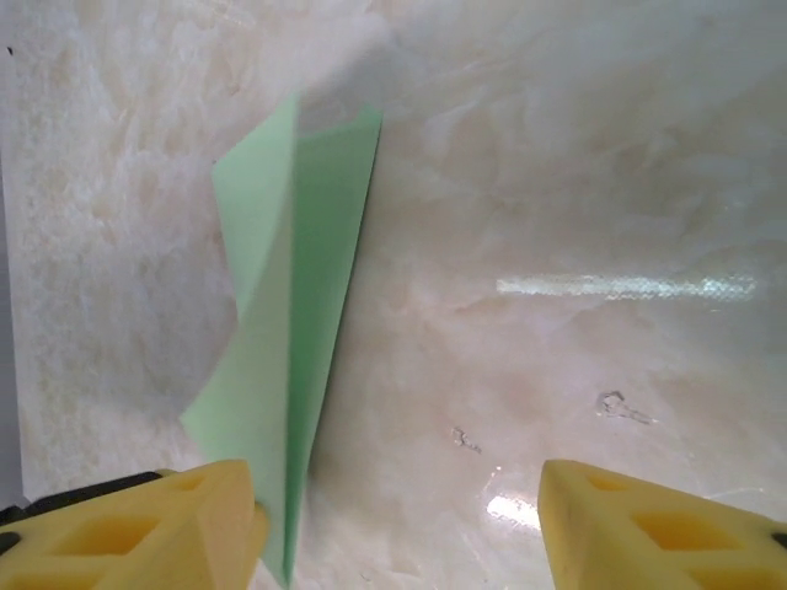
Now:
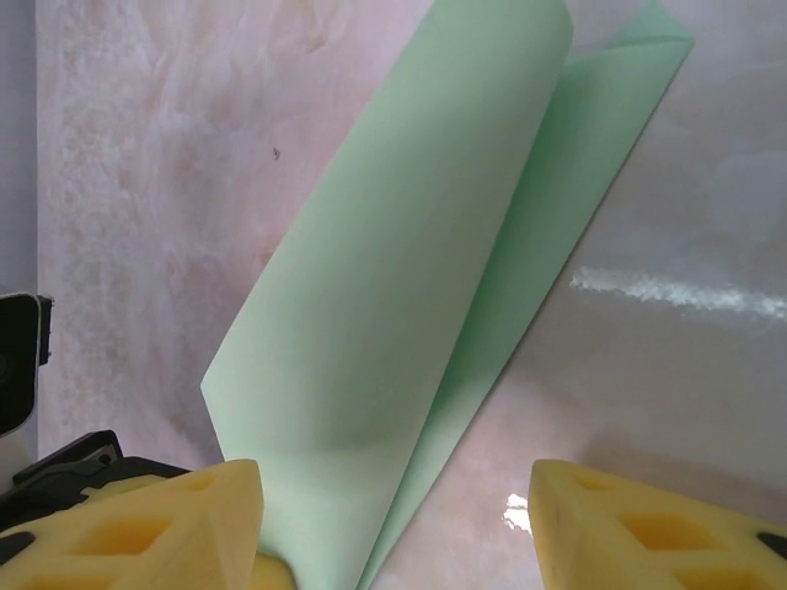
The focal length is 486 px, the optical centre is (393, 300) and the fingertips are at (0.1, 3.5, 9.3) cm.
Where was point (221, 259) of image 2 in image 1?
[184, 247]
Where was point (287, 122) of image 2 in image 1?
[220, 142]
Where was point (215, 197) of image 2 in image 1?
[175, 204]
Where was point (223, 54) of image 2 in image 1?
[171, 105]
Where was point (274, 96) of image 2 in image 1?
[210, 127]
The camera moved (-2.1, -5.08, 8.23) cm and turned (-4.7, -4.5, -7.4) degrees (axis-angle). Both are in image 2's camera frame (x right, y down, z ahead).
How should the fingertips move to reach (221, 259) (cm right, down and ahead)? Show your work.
Match in image 1: (184, 247)
Lens distortion: small
Without the rotation = (184, 247) rotated by (4.7, 4.5, 7.4) degrees = (236, 185)
Shift in y = 185 − 259 = -74 px
Pixels from centre = 185 − 300 = -115 px
Depth = (focal length × move down − pixels from centre × move ahead) ÷ shift = (486 × (-5.08) − (-115) × 8.23) ÷ (-74) = (-2468.88 − (-946.45)) ÷ (-74) = -1522.43 ÷ (-74) = 20.6 cm
Right of the camera = (x − centre x) × depth ÷ focal length = (221 − 393) × 20.6 ÷ 486 = -7.3 cm
Down from the camera = (y − centre y) × depth ÷ focal length = (259 − 300) × 20.6 ÷ 486 = -1.7 cm
From the fingertips = (right, down, depth) − fingertips = (-7.3, -1.7, 20.6) − (0.1, 3.5, 9.3) = (-7.4, -5.2, 11.3) cm
Would closing now pinch that exact spot? no
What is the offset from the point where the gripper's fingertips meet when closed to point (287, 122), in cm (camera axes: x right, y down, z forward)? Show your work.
Match in image 1: (220, 142)
Lens distortion: small
Without the rotation = (220, 142) rotated by (4.7, 4.5, 7.4) degrees = (281, 82)
Shift in y = 82 − 122 = -40 px
Pixels from centre = 82 − 300 = -218 px
Depth = (focal length × move down − pixels from centre × move ahead) ÷ shift = (486 × (-5.08) − (-218) × 8.23) ÷ (-40) = (-2468.88 − (-1794.14)) ÷ (-40) = -674.74 ÷ (-40) = 16.9 cm
Right of the camera = (x − centre x) × depth ÷ focal length = (287 − 393) × 16.9 ÷ 486 = -3.7 cm
Down from the camera = (y − centre y) × depth ÷ focal length = (122 − 300) × 16.9 ÷ 486 = -6.2 cm
From the fingertips = (right, down, depth) − fingertips = (-3.7, -6.2, 16.9) − (0.1, 3.5, 9.3) = (-3.8, -9.7, 7.6) cm
Would closing now pinch that exact spot? no
